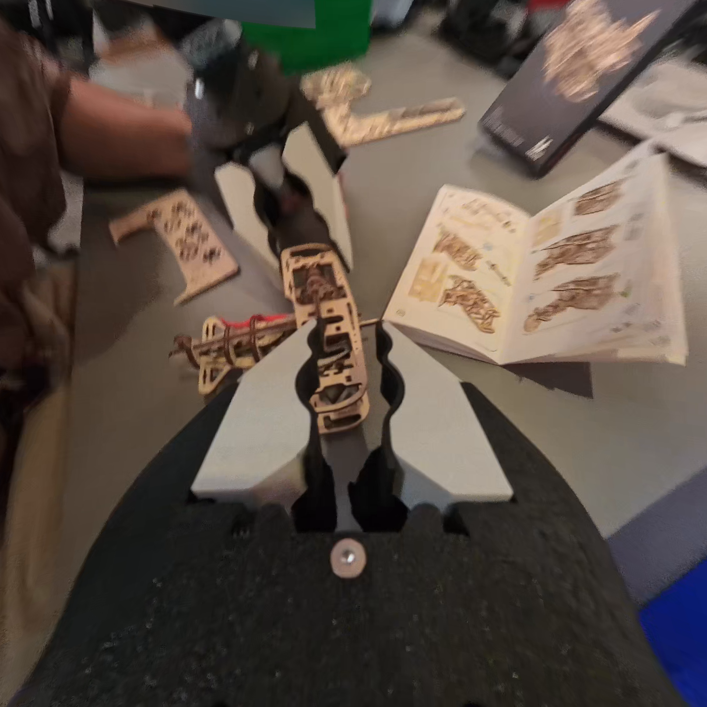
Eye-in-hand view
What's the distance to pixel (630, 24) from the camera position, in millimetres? 242 millimetres
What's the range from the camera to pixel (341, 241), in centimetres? 21.6 centimetres
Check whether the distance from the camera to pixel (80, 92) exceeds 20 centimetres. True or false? true
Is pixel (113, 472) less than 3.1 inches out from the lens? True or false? false
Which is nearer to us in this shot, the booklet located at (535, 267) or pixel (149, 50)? the booklet located at (535, 267)
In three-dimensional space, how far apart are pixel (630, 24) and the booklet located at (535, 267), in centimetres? 21.7 centimetres
